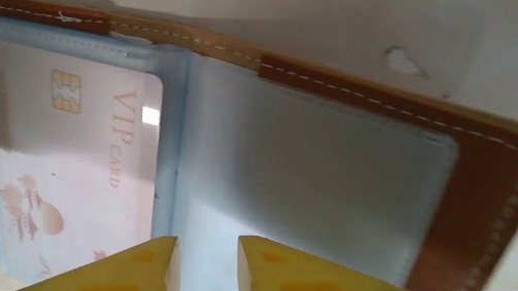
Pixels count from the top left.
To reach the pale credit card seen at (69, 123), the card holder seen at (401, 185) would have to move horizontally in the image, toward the left.
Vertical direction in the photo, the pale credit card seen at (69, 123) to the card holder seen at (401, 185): down.
